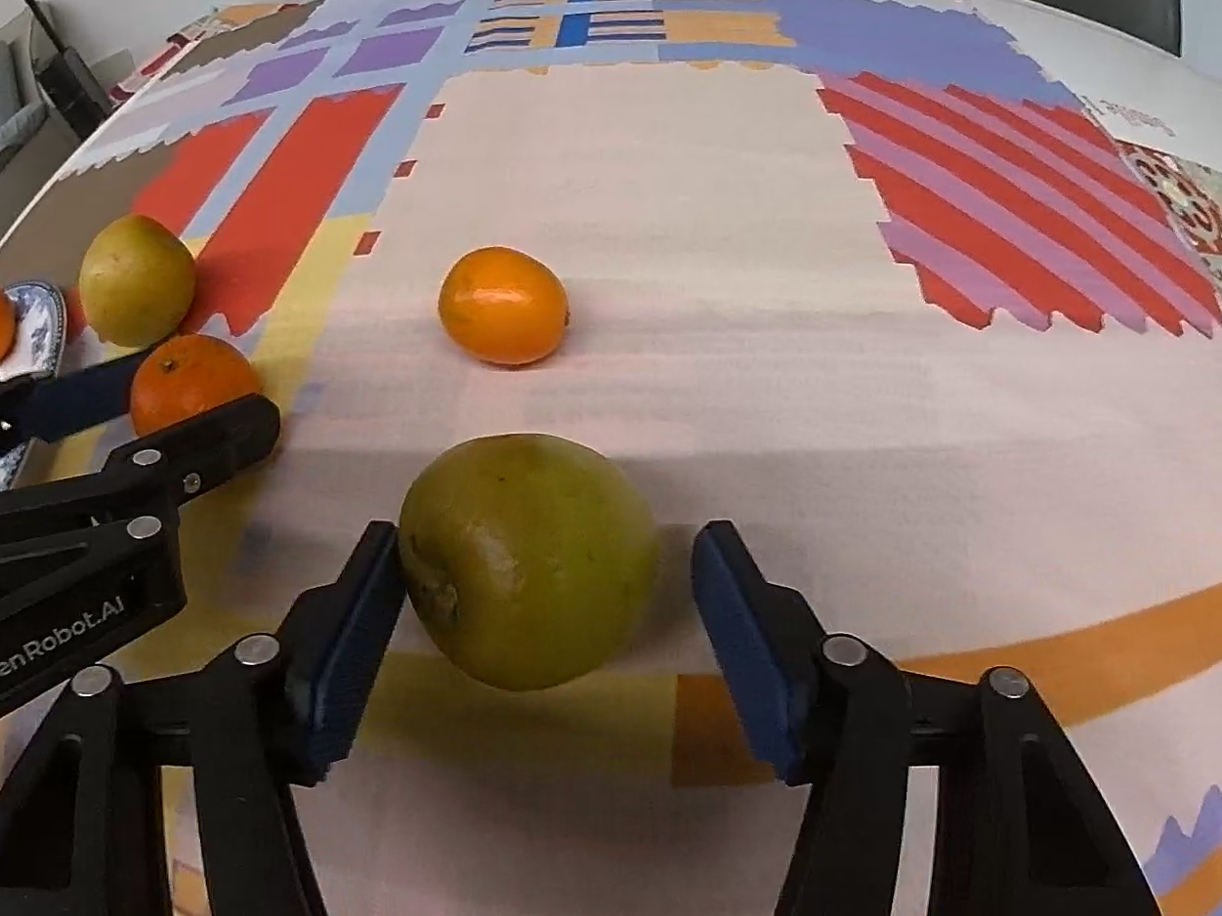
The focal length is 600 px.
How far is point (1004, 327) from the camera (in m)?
0.152
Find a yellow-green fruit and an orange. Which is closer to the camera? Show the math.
Yellow-green fruit: pixel (526, 542), depth: about 9.0 cm
Orange: pixel (499, 304), depth: about 15.1 cm
Depths: 9.0 < 15.1
Closer: yellow-green fruit
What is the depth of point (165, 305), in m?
0.183
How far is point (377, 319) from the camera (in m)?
0.188
